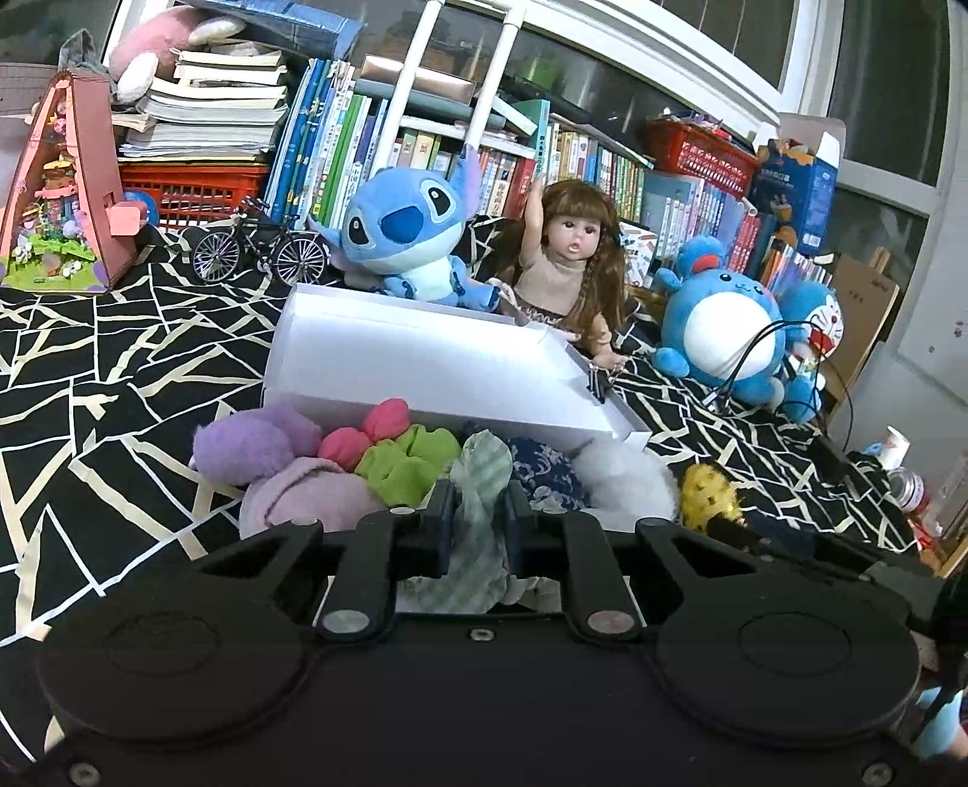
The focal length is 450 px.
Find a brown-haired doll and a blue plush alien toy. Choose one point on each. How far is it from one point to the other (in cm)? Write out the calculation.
Brown-haired doll: pixel (566, 272), depth ≈ 57.0 cm
Blue plush alien toy: pixel (401, 230), depth ≈ 46.1 cm
Offset in the image plane ≈ 19.7 cm
Depth offset = 57.0 - 46.1 = 10.9 cm
Total distance = sqrt(offset in the image plane^2 + depth offset^2) = sqrt(19.7^2 + 10.9^2) = 22.5 cm
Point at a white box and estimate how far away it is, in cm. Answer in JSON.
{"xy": [348, 351], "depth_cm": 39.4}
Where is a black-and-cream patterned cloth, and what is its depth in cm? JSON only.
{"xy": [109, 384], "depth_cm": 24.3}
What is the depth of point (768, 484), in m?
0.405
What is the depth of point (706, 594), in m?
0.061
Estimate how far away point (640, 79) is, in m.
0.718
